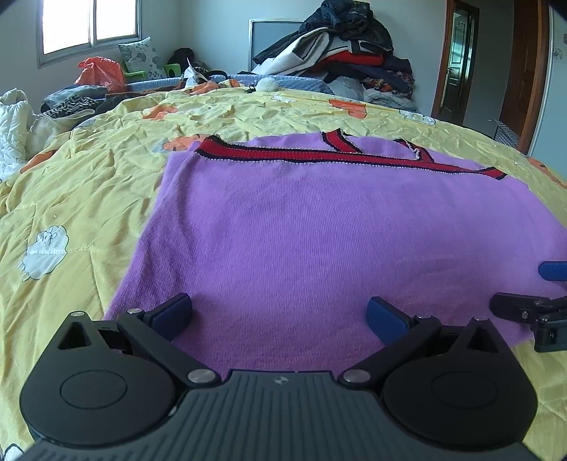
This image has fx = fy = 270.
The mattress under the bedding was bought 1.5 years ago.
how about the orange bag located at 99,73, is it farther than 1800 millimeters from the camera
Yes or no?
no
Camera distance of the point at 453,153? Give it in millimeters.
372 millimeters
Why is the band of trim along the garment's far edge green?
It isn't green; it's red and black.
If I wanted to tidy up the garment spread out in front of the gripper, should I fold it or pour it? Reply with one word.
Fold
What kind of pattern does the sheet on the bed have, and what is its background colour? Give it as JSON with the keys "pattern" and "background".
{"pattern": "floral", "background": "yellow"}
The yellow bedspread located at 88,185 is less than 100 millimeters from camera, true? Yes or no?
no
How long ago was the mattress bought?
1.5 years ago
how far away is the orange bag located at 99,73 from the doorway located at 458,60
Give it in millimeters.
4485 millimeters
